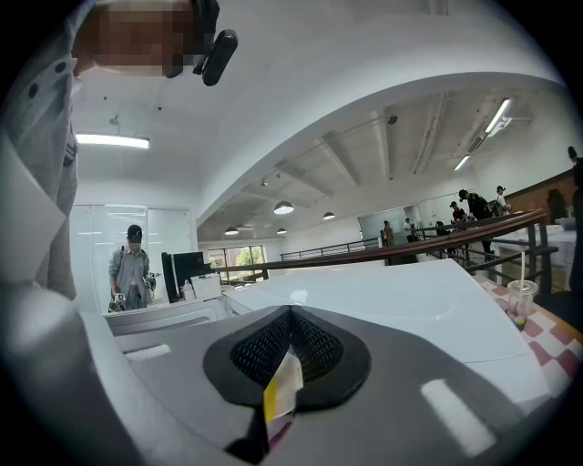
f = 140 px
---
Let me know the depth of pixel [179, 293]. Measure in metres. 1.06 metres.
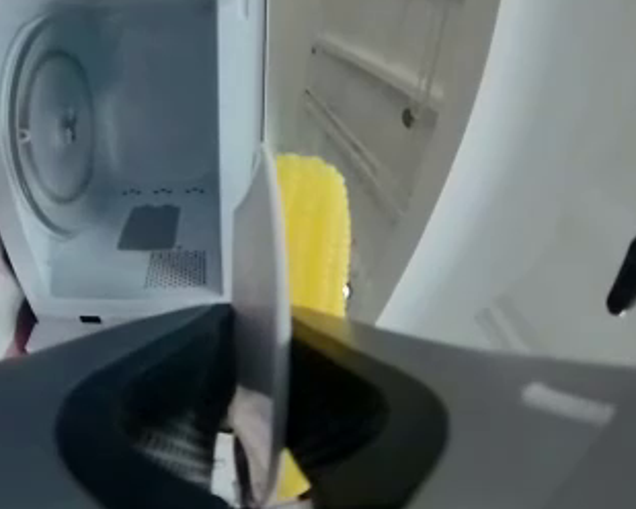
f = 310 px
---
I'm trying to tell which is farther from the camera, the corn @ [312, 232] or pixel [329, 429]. The corn @ [312, 232].
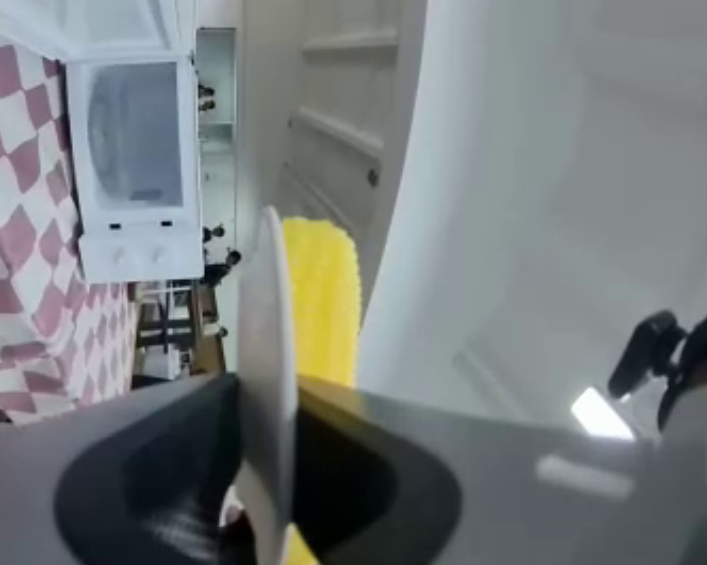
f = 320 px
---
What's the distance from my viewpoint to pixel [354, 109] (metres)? 3.86 metres.
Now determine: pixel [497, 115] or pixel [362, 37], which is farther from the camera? Pixel [362, 37].
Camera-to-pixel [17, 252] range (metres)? 0.26 metres.
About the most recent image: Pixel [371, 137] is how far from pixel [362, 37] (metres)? 1.21 metres.
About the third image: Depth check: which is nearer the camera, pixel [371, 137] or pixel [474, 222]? Pixel [474, 222].
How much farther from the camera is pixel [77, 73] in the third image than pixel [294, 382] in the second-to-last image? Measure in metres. 0.23 metres.
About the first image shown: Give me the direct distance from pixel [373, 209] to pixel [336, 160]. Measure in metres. 2.06 metres.
